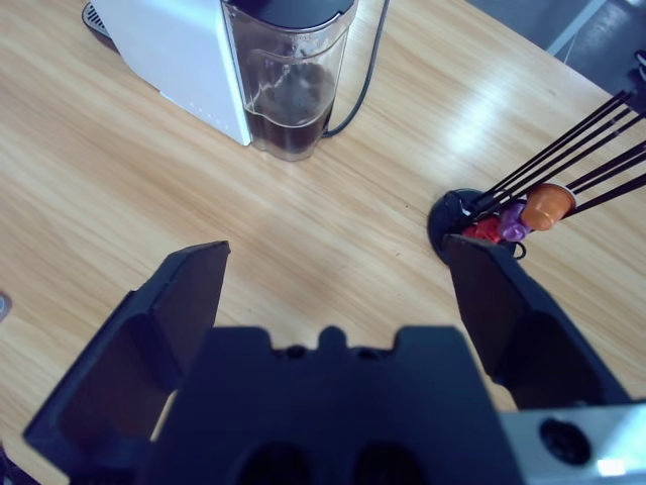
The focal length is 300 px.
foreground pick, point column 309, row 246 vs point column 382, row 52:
point column 309, row 246
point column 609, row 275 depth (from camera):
38.3 cm
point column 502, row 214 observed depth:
27.0 cm
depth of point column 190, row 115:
35.6 cm
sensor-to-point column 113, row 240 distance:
31.1 cm
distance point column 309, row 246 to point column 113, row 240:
20.4 cm
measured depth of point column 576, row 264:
38.0 cm
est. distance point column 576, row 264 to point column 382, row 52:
38.4 cm
